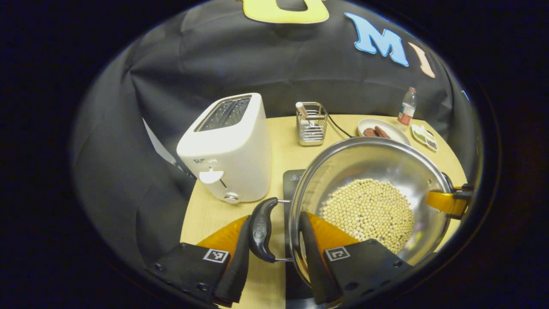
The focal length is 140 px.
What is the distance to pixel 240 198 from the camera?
235 millimetres

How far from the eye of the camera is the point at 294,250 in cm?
9.4

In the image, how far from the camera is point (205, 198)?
0.885 ft

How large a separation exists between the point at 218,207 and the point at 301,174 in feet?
0.609

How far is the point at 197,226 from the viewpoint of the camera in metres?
0.214

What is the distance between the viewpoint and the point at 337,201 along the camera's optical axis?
7.42 inches

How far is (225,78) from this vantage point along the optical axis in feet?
1.213

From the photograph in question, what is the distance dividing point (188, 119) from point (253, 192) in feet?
1.513

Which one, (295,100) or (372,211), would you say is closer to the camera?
(372,211)

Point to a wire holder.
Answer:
[312, 122]

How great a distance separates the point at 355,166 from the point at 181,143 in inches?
10.81

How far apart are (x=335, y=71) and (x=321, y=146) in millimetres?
319

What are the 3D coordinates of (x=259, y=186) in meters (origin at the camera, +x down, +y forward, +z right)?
(0.061, 0.230, -0.025)

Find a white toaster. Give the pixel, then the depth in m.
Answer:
(227, 146), 0.149 m

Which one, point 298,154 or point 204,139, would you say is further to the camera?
point 298,154

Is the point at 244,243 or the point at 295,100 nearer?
the point at 244,243

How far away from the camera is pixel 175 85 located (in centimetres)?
34.6

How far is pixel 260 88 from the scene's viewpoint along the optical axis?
411 millimetres

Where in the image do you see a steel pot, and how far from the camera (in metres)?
[365, 147], 0.190 metres

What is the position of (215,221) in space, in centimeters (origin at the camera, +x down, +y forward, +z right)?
(14.7, 22.5, -11.5)
